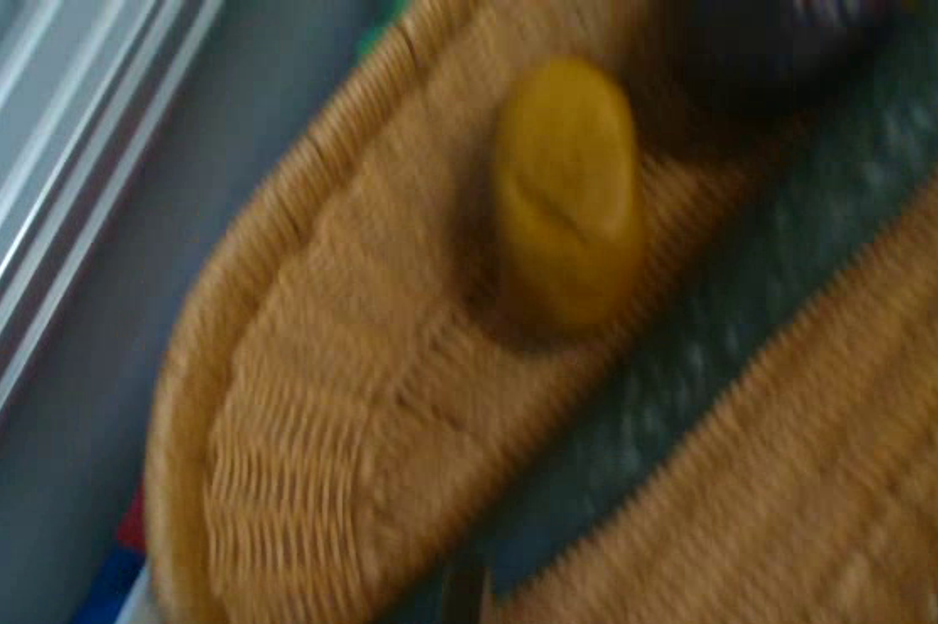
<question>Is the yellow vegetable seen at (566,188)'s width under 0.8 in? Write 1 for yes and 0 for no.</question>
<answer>0</answer>
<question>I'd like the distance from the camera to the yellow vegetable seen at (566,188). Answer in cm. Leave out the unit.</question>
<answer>32.2</answer>
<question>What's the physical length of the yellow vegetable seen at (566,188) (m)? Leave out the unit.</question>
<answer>0.091</answer>
